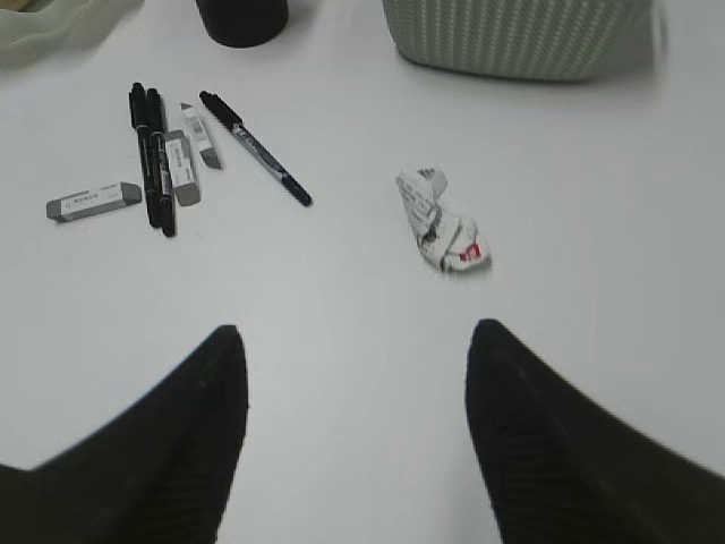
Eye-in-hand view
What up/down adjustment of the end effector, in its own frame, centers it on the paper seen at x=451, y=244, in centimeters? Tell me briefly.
It's 7.7 cm down.

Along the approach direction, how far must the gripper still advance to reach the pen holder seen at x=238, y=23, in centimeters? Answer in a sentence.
In the gripper's forward direction, the gap from the tips to the pen holder seen at x=238, y=23 measures 39.8 cm.

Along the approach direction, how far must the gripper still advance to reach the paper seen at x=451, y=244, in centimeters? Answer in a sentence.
In the gripper's forward direction, the gap from the tips to the paper seen at x=451, y=244 measures 24.1 cm.

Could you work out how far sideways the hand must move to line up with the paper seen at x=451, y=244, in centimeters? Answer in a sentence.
The arm's lateral step to align the jaws with the paper seen at x=451, y=244 is 6.6 cm right.

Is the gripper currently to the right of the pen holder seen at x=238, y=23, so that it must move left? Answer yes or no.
yes

